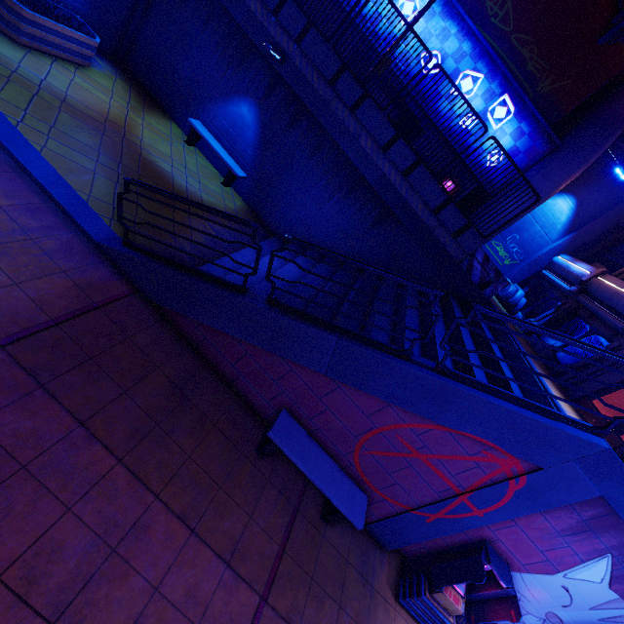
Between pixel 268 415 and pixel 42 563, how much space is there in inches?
143

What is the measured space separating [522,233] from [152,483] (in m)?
24.0

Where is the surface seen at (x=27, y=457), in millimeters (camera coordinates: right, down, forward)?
(-3261, 1673, 3580)

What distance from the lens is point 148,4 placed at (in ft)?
32.6

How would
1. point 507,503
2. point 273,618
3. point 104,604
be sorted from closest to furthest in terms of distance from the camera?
point 104,604 < point 273,618 < point 507,503

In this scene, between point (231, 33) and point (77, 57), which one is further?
point (231, 33)

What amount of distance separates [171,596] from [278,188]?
417 inches

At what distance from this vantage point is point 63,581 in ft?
10.6

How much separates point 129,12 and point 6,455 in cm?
1296

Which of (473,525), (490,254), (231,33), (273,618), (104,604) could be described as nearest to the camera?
(104,604)

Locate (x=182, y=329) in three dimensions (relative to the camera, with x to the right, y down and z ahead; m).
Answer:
(-2.52, 0.33, 6.07)

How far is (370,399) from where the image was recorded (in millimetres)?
5426

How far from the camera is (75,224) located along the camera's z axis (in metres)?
5.81

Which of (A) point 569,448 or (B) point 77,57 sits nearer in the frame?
(A) point 569,448

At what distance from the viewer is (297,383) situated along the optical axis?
5.76 m

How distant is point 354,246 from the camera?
35.9 ft

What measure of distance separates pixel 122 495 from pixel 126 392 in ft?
4.66

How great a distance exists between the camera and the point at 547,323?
55.7 feet

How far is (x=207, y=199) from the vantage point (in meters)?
9.66

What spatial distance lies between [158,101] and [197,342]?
994 cm

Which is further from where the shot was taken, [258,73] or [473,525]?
[258,73]

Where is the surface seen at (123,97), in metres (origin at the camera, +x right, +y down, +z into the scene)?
(-5.80, -6.61, 9.59)

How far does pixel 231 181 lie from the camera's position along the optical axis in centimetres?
1122
